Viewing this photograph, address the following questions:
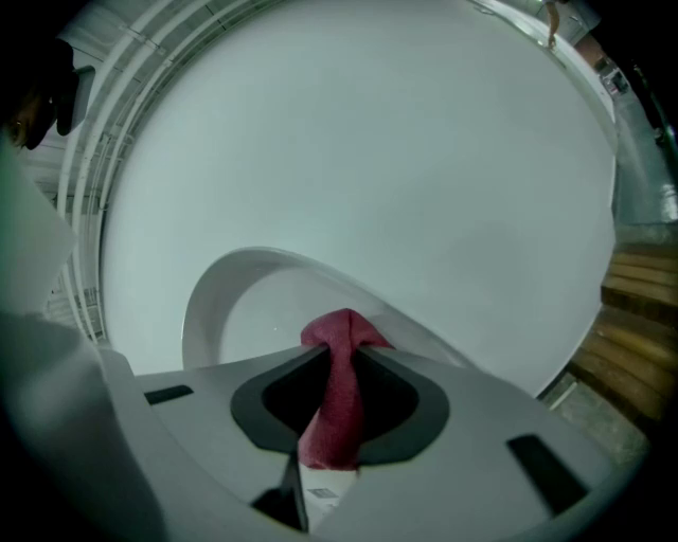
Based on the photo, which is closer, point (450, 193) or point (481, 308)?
point (481, 308)

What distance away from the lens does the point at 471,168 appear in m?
0.16

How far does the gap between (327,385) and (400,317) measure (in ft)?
0.29

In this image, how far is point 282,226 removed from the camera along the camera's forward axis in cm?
20.4

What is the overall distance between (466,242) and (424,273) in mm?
62

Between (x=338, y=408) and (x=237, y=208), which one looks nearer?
(x=338, y=408)

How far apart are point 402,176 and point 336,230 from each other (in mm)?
109

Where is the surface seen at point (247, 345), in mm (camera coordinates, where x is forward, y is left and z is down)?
(183, 122, 102)

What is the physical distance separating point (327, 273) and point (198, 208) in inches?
12.84

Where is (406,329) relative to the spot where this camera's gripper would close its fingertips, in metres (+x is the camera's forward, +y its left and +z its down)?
(0.034, -0.070, 0.005)

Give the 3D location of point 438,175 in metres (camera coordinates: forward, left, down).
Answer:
(0.168, -0.124, -0.118)

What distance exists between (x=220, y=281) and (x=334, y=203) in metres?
0.18

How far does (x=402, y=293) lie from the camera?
0.494ft

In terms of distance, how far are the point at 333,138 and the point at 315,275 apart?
21.9 cm

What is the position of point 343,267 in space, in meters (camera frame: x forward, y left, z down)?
(0.172, -0.004, -0.001)

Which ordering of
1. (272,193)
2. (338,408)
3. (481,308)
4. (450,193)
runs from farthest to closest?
1. (272,193)
2. (450,193)
3. (481,308)
4. (338,408)

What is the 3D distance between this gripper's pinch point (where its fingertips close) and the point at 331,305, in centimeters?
5.5

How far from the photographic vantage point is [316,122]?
0.22 meters

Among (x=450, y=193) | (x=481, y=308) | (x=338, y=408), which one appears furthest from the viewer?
(x=450, y=193)

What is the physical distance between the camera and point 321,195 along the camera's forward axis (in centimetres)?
19.8

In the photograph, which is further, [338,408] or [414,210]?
[414,210]

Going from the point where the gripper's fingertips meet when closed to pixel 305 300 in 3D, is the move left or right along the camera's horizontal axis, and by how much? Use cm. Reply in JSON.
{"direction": "left", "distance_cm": 3.0}

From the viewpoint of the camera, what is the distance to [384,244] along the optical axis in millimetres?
169

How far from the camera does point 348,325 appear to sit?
0.11 meters

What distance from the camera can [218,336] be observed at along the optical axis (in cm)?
19.4

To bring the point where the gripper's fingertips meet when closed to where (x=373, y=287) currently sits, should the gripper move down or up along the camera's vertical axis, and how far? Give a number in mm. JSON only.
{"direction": "up", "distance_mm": 34}

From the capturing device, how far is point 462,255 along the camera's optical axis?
0.482ft
